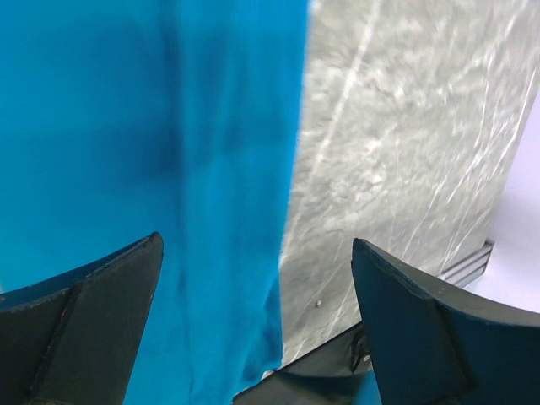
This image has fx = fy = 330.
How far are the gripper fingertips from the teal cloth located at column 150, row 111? About 0.102 m from the teal cloth located at column 150, row 111.
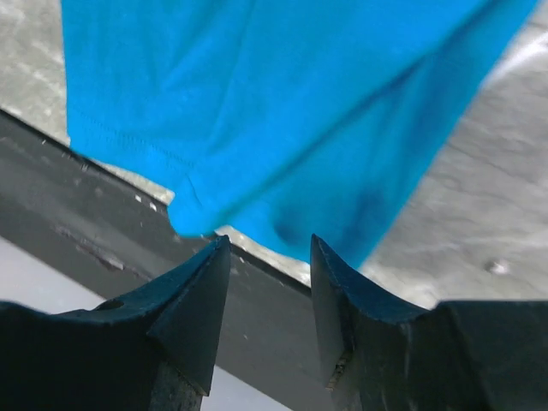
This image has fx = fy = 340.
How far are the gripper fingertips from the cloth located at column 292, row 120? About 0.055 m from the cloth located at column 292, row 120.
